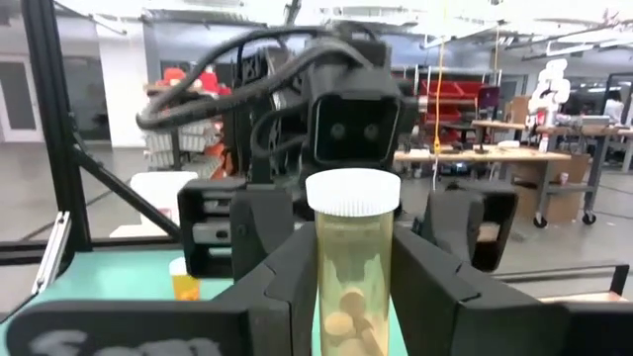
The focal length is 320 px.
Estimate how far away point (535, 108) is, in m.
3.014
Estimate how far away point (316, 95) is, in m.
0.164
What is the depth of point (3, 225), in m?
2.788
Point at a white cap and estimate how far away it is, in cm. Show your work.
Pixel: (350, 192)
Endpoints: (307, 192), (399, 192)
Apparent size = 399 - 307 = 92 px
True size ≈ 2.4 cm
Distance from the camera = focal length * true size / apparent size = 320 * 2.4 / 92 = 8.3 cm
